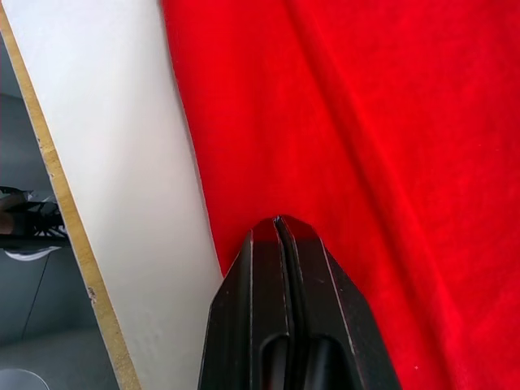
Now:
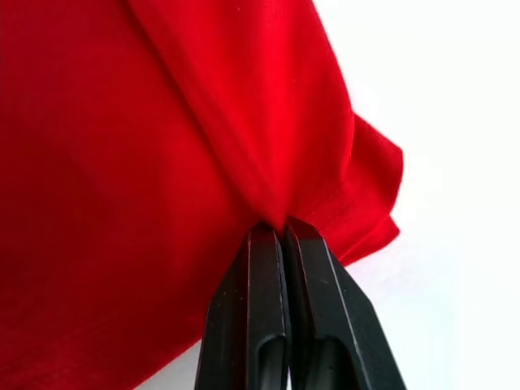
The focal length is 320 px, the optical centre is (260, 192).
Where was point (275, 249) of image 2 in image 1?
on the gripper
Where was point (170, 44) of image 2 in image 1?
out of view
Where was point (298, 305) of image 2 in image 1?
on the gripper
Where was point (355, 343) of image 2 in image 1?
on the gripper
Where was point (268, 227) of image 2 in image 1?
on the gripper
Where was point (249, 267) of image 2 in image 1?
on the gripper
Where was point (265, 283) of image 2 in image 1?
on the gripper
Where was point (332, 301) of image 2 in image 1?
on the gripper
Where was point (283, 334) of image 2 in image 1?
on the gripper
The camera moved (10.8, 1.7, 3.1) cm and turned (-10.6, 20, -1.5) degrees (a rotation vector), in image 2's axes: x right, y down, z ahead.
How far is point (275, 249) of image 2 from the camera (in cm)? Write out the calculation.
Match in image 1: it moves with the camera, so can't triangulate
Estimated depth ≈ 7.4 cm
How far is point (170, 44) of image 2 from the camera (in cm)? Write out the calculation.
Match in image 1: out of view, so can't triangulate
Estimated depth ≈ 8.8 cm
